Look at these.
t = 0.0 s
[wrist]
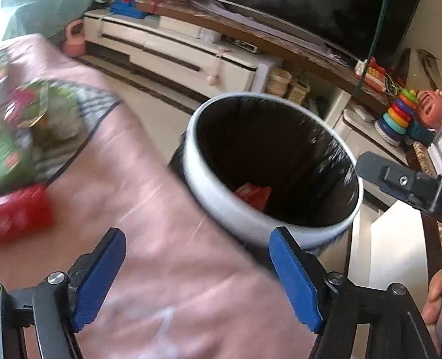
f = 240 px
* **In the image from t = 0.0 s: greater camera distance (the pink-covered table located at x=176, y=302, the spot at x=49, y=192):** The spot at x=49, y=192
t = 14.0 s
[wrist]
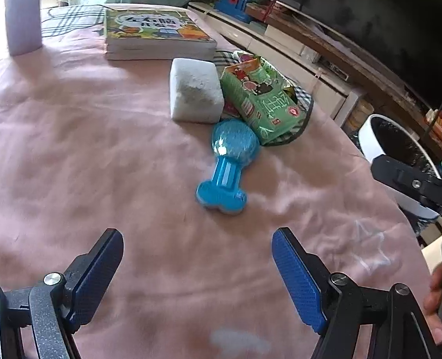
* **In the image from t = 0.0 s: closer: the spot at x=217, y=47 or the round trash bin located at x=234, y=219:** The round trash bin located at x=234, y=219
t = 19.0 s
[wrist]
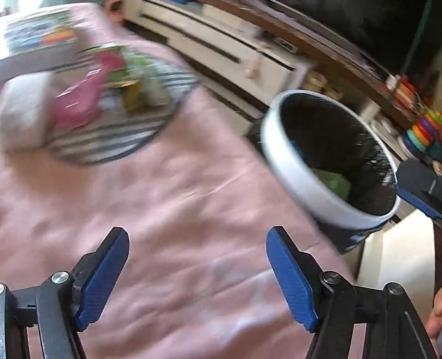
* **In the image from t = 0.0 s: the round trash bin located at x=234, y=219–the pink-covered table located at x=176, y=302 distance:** 8 cm
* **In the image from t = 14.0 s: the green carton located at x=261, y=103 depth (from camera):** 22 cm
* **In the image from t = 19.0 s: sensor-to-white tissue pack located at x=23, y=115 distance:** 15 cm
